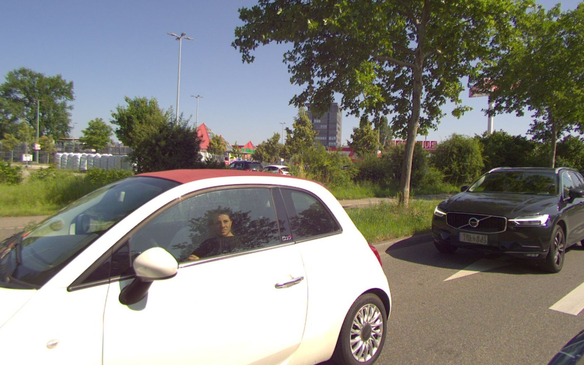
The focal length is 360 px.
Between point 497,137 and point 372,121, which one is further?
point 497,137

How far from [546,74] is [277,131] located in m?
32.6

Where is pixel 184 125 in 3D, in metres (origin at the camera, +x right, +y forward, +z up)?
(-4.49, 14.99, 2.29)

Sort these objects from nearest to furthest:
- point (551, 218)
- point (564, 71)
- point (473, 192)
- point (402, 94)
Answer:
point (551, 218) → point (473, 192) → point (402, 94) → point (564, 71)

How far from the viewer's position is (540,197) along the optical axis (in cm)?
605

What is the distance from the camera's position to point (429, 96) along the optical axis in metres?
13.0

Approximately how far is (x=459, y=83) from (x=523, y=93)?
1365 cm

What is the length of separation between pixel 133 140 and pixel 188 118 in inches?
99.0

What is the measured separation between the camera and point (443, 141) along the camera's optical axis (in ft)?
96.7

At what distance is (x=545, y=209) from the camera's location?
18.6ft

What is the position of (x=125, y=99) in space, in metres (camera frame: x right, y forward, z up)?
(-15.59, 33.17, 7.41)

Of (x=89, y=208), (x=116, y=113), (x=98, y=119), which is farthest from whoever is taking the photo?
(x=98, y=119)

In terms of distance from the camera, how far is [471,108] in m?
12.8

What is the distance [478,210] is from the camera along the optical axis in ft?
19.8

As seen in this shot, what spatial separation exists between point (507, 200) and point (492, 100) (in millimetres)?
17946

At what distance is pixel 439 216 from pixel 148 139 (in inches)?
447

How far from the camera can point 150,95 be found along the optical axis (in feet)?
109

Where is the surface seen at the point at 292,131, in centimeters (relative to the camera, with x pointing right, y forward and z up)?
(1, 2966, 401)

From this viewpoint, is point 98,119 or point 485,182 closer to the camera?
point 485,182

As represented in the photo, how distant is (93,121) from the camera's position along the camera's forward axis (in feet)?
181

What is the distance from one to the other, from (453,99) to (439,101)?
1.04m

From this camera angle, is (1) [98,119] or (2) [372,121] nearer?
(2) [372,121]

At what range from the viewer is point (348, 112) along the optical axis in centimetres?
1264
